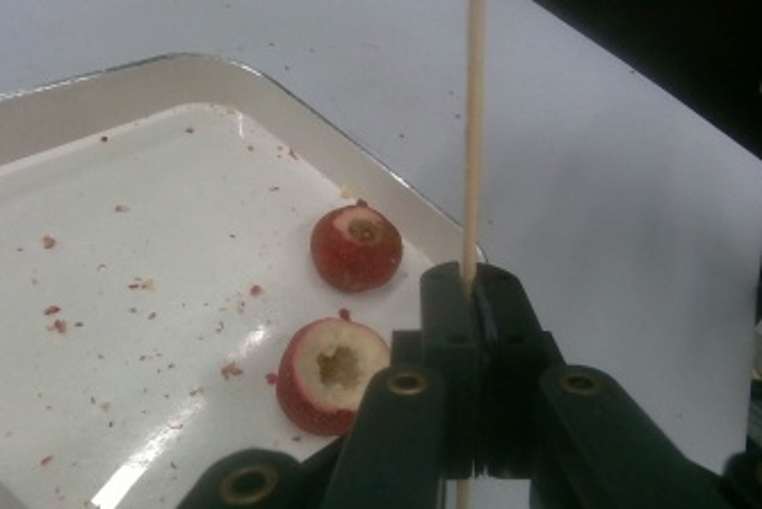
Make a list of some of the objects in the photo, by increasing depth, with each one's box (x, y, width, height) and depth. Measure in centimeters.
red hollowed fruit: [276, 317, 114, 119], 13.2 cm
red hollowed fruit: [310, 203, 92, 89], 15.9 cm

